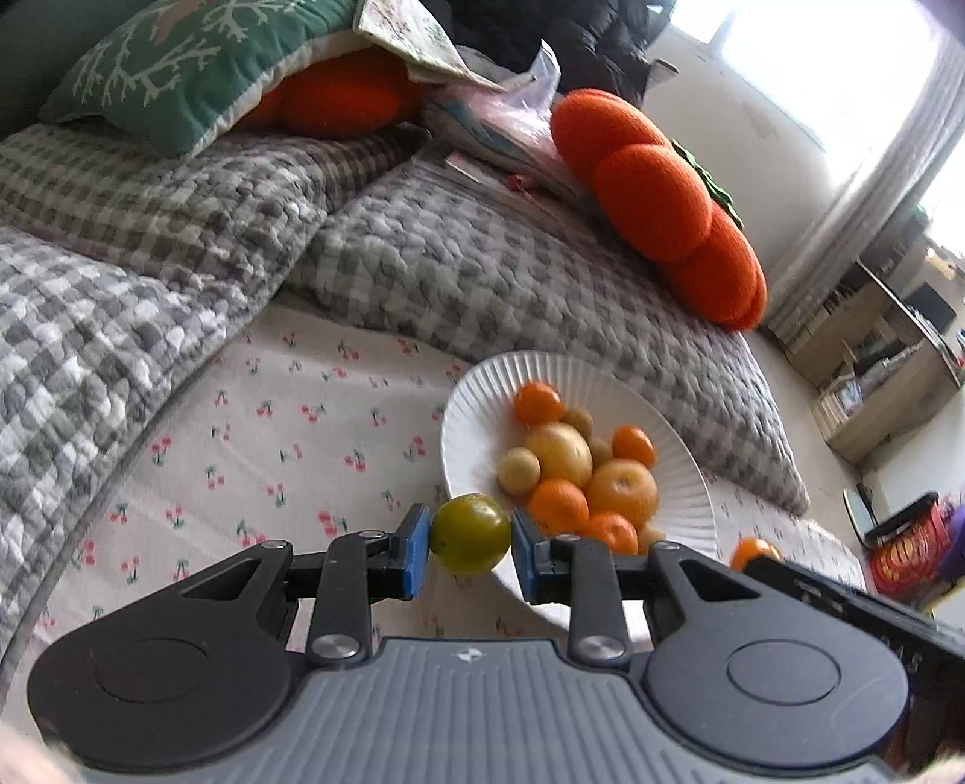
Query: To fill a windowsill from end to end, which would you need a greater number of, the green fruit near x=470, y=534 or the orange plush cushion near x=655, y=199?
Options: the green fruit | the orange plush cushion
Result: the green fruit
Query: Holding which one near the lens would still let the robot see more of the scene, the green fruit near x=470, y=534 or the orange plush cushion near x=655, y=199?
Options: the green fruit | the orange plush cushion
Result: the green fruit
